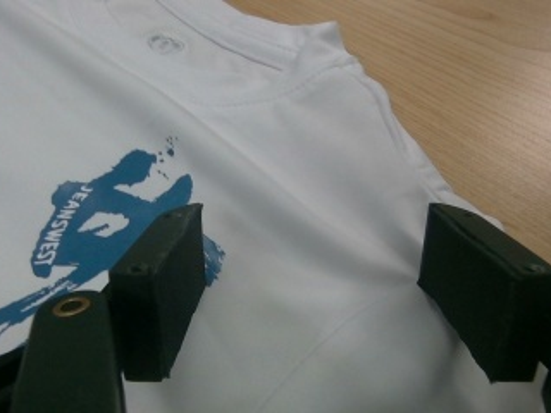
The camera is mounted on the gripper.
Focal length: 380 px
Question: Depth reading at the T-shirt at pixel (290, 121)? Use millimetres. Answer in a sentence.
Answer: It's roughly 128 mm from the lens.

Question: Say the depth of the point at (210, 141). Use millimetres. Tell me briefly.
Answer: Looks like 121 mm.

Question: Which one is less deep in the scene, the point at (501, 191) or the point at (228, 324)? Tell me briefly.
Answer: The point at (228, 324), I think.

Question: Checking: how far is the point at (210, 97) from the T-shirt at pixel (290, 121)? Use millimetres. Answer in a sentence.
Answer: They're about 33 mm apart.

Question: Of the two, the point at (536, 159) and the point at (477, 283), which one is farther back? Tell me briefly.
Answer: Farther: the point at (536, 159)

